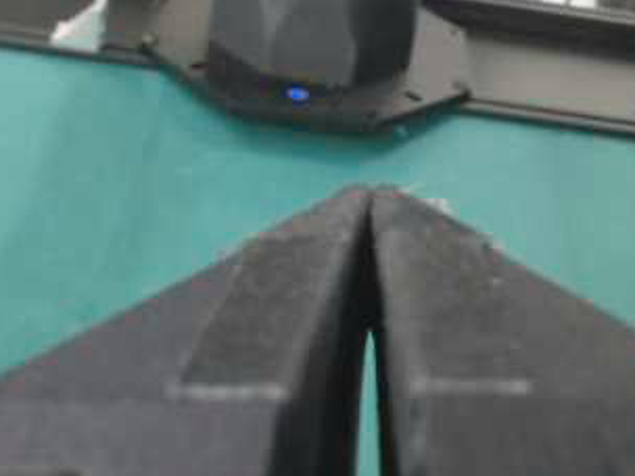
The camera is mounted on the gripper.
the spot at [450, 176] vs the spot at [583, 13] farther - The spot at [583, 13].
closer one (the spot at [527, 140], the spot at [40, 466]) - The spot at [40, 466].
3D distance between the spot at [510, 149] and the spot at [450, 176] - 56 millimeters.
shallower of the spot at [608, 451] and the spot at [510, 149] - The spot at [608, 451].
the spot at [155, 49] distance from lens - 767 millimeters.
